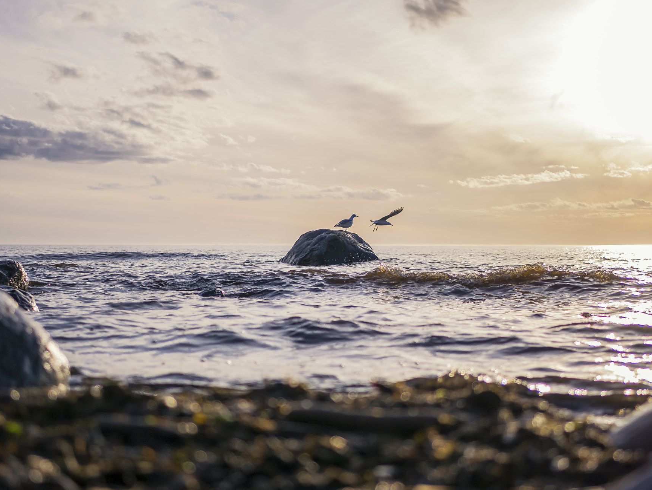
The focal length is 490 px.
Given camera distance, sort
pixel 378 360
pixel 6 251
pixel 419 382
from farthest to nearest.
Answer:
pixel 6 251, pixel 378 360, pixel 419 382

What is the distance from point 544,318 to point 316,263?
13.0 meters

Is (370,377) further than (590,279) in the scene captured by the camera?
No

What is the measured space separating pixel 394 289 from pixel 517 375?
329 inches

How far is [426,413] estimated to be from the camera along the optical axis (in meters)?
2.99

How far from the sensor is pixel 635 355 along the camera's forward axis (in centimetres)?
552

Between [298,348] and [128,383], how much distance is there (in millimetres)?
2146

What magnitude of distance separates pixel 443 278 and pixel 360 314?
6.65 meters

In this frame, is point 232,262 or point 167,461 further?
point 232,262

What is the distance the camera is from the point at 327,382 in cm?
443

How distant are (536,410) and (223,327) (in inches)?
190

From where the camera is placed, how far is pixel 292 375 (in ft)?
15.1

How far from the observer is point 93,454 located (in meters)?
2.31

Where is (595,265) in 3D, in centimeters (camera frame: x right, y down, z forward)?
(1206, 92, 2205)

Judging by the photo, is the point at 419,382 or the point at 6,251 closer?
the point at 419,382

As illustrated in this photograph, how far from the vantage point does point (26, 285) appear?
12066 millimetres

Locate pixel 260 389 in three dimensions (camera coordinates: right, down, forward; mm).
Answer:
(-518, 1140, 3828)

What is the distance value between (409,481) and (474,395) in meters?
1.34

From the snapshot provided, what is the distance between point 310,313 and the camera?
28.0 ft

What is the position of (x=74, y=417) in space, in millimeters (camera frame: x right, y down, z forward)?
(-1527, 1048, 2915)

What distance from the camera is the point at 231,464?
2.26 meters

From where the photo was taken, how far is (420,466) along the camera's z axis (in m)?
2.33

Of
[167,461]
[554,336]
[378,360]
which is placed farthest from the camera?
[554,336]
